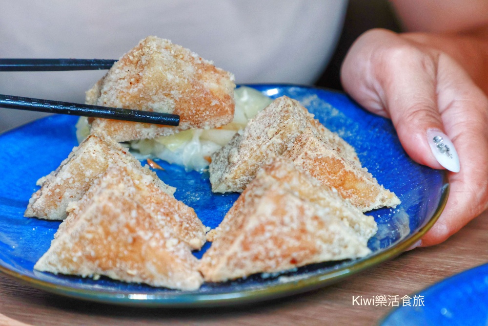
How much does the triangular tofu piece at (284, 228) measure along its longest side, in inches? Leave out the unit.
2.2
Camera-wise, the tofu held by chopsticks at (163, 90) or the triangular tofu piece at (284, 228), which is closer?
triangular tofu piece
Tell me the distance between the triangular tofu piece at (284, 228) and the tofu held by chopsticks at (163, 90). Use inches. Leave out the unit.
3.7
